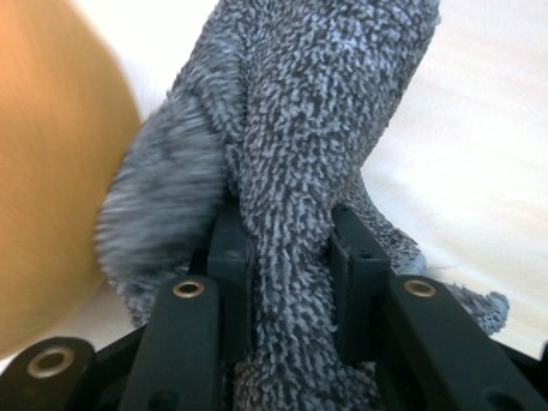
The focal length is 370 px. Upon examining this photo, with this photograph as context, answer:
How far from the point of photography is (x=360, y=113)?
0.085 metres

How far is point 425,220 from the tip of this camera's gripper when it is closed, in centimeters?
7.2

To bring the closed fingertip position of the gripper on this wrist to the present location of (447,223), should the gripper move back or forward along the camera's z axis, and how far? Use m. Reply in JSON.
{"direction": "forward", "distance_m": 0.042}

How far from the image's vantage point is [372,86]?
3.37 inches

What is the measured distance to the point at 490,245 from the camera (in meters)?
0.154

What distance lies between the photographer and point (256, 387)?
76 millimetres

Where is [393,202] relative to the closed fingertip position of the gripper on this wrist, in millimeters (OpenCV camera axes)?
(47, -7, 41)

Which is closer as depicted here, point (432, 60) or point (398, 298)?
point (398, 298)

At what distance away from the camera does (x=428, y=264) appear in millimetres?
149

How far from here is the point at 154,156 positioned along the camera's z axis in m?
0.091

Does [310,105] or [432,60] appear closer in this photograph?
[310,105]

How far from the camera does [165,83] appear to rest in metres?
0.157

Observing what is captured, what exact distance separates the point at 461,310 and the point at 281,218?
0.124 feet

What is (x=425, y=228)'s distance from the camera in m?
0.153

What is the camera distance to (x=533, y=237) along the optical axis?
15.8 centimetres

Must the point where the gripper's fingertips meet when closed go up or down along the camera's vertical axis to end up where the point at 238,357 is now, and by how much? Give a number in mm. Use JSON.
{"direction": "down", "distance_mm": 24}

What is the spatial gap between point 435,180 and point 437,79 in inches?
1.97

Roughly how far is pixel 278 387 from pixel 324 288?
2.2 centimetres

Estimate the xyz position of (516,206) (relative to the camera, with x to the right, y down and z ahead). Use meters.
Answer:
(0.100, 0.000, 0.161)

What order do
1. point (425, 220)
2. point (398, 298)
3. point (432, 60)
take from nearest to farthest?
point (398, 298)
point (425, 220)
point (432, 60)

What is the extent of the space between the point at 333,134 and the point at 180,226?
0.137 ft

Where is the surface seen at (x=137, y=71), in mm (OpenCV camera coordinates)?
(-59, -58, 157)

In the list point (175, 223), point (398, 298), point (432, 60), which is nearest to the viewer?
point (398, 298)

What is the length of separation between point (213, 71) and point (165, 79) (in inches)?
2.87

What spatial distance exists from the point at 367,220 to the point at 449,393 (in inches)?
2.86

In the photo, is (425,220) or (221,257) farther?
(425,220)

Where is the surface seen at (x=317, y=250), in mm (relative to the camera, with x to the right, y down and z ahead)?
(9, 10, 83)
